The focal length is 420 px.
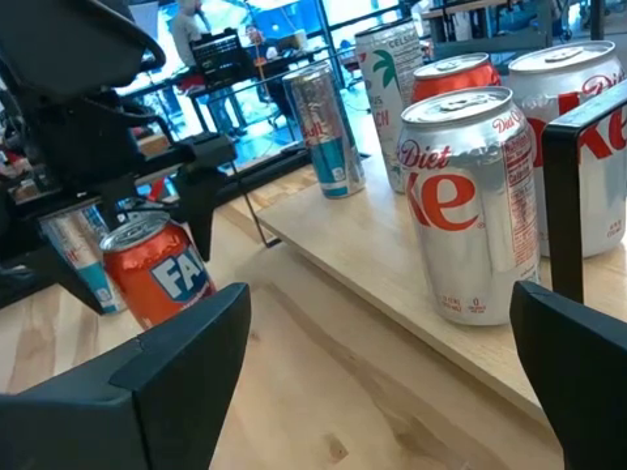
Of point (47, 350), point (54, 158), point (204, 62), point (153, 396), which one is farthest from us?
point (204, 62)

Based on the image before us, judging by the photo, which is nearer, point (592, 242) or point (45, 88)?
point (45, 88)

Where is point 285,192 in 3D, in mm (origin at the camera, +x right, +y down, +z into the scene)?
(-42, -67, 680)

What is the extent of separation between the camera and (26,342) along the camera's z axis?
51.3 cm

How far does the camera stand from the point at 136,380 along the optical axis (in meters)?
0.063

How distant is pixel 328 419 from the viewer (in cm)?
28.1

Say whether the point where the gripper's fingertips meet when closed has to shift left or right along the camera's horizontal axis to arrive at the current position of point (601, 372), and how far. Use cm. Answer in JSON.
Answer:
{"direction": "right", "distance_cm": 3.5}

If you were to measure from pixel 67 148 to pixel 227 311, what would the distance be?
24.1cm

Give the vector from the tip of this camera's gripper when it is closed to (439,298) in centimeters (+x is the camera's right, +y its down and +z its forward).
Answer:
(5.6, 2.0, 14.4)

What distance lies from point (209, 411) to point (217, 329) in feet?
0.051

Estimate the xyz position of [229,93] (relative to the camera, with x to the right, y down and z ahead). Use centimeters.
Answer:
(-57.6, -98.2, 302.4)

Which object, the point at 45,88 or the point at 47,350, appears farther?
the point at 47,350

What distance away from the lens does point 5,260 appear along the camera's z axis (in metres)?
0.276

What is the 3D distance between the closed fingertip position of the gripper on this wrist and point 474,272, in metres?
0.132

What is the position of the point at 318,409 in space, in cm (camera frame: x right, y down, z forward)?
(0.4, 11.8, 29.1)

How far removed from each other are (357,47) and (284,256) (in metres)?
0.236

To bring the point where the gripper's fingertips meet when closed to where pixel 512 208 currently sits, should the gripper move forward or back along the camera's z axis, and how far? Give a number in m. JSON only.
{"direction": "forward", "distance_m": 0.094}

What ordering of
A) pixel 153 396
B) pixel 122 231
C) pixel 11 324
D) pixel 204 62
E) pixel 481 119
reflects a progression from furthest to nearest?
pixel 204 62
pixel 11 324
pixel 122 231
pixel 481 119
pixel 153 396

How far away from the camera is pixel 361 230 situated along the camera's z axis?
40.1 cm

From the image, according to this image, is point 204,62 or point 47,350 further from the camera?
point 204,62

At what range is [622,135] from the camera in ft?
0.731

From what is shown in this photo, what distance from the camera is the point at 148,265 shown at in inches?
11.76

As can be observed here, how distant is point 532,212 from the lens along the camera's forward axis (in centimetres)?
21.3

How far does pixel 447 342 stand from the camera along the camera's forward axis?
0.810 feet

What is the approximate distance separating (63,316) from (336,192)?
36.2cm

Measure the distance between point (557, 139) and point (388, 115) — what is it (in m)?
0.264

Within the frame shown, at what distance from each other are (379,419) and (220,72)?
2.821 metres
